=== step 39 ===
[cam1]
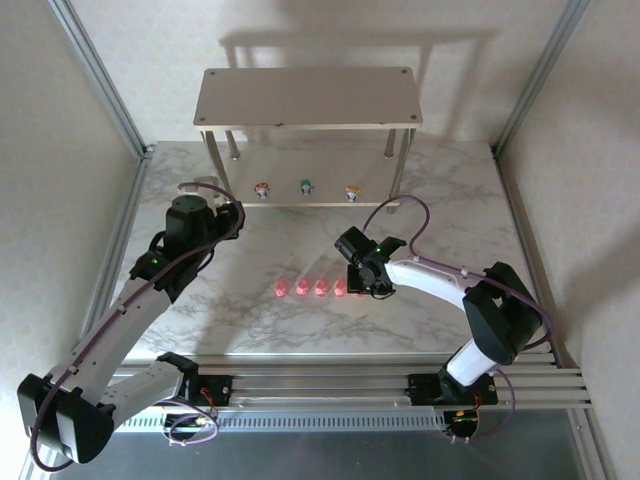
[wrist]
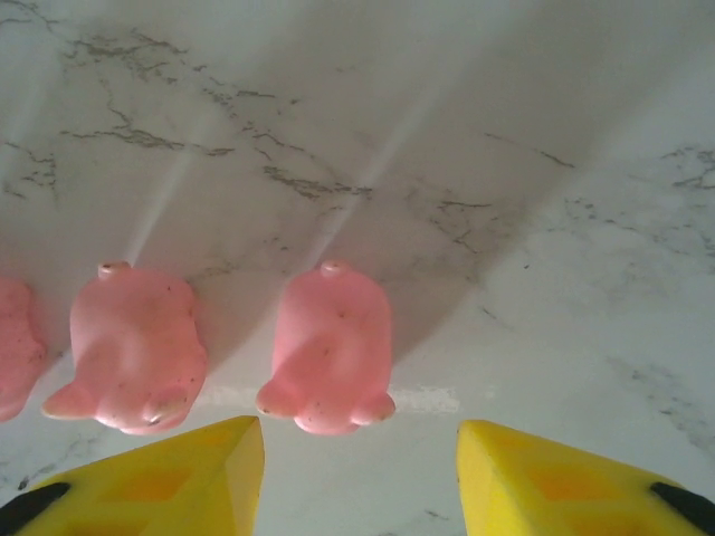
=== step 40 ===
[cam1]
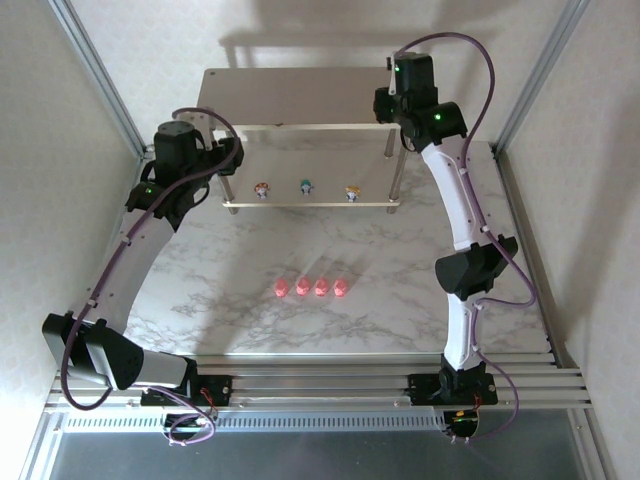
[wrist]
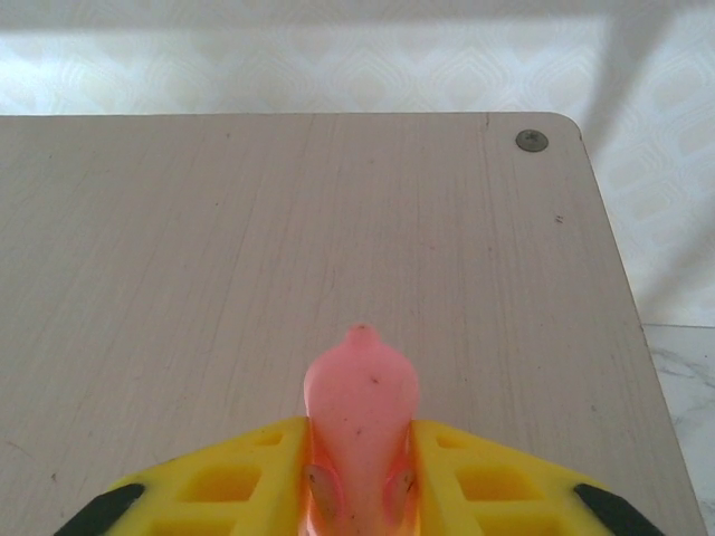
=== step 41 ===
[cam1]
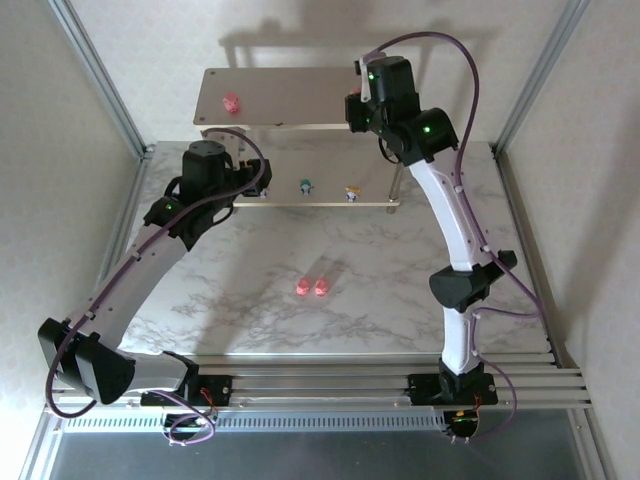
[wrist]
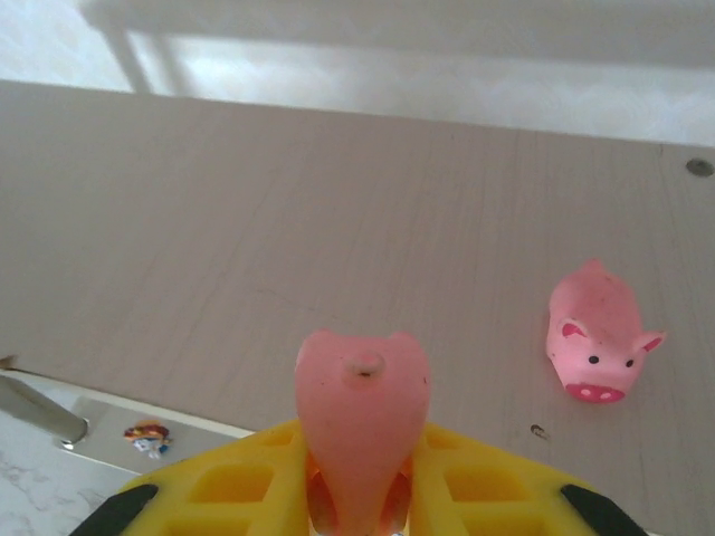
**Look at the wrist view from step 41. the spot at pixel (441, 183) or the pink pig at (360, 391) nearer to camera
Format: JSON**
{"value": "pink pig at (360, 391)"}

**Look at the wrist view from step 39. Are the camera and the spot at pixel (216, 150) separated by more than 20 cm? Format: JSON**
{"value": false}

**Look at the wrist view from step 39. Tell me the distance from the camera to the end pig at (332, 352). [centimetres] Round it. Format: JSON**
{"value_cm": 11}

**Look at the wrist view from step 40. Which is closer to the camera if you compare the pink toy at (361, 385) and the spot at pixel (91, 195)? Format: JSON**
{"value": "pink toy at (361, 385)"}

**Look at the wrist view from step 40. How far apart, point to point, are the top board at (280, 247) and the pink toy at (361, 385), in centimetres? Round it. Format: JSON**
{"value_cm": 7}

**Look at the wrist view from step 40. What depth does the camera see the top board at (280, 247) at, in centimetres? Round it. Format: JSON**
{"value_cm": 15}

